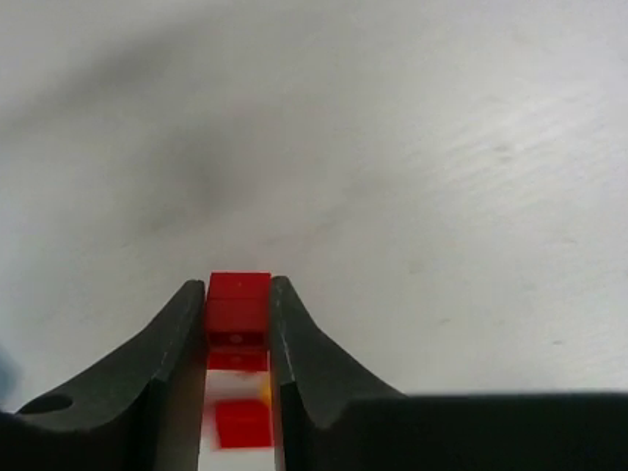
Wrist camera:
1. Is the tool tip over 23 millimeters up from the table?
yes
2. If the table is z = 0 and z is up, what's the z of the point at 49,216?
around 0 millimeters
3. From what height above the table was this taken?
around 163 millimeters
